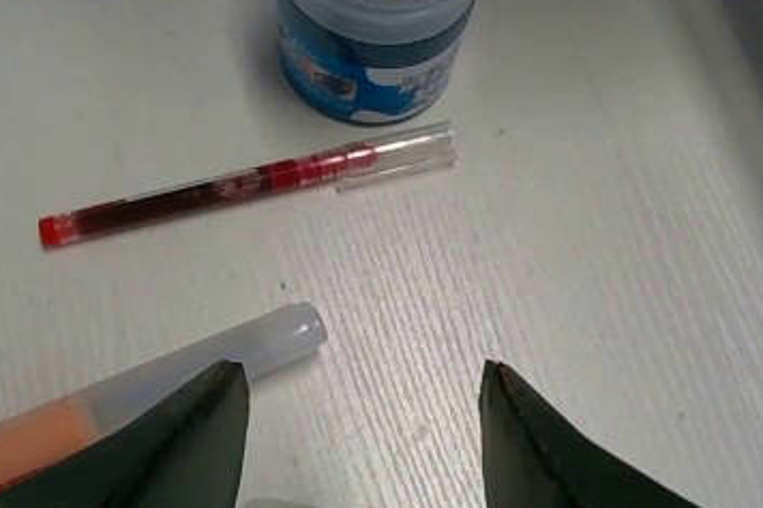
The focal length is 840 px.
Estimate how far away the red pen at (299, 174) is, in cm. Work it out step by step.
True size ≈ 14.1 cm
Edge pixels: (38, 230), (451, 143)
Size in the image = √((451 - 38)² + (230 - 143)²) = 422 px
Depth = focal length · true size / size in the image = 840 · 14.1 / 422 = 28.1 cm
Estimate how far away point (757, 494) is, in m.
0.28
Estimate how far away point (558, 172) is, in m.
0.30
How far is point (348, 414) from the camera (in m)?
0.27
